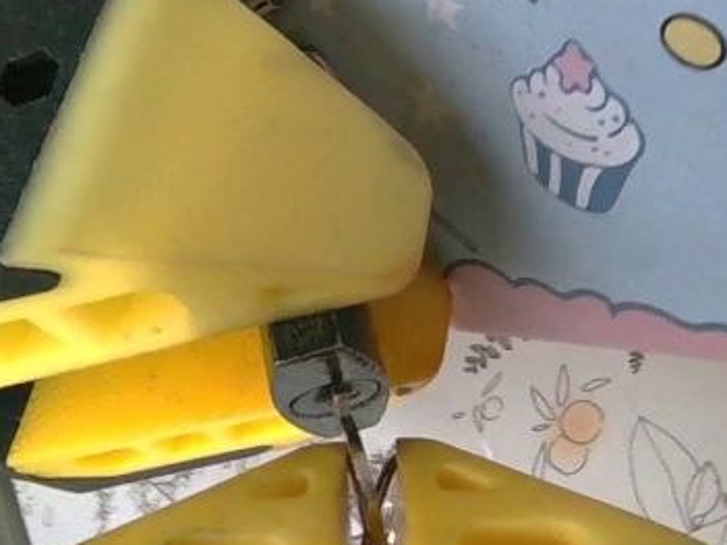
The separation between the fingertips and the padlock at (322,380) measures 0.016m.
